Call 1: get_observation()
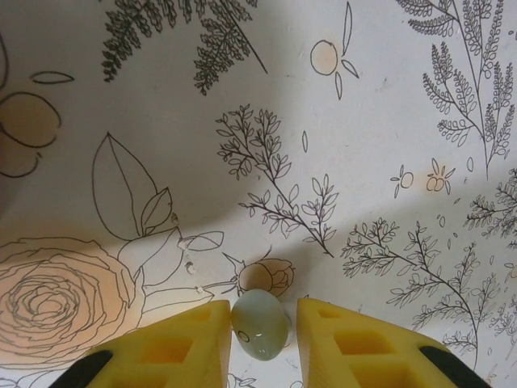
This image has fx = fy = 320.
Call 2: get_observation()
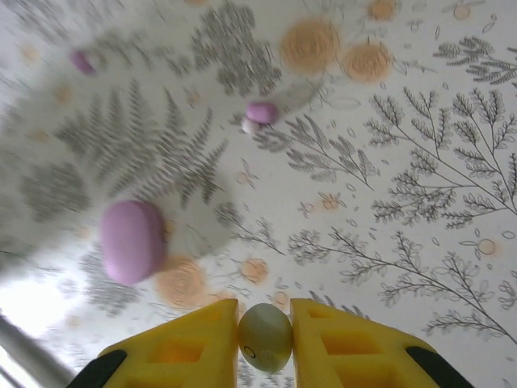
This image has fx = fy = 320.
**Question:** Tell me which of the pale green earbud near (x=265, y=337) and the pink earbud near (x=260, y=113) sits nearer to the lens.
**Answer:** the pale green earbud

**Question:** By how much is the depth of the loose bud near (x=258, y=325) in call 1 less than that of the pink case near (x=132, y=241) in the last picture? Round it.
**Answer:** 13 cm

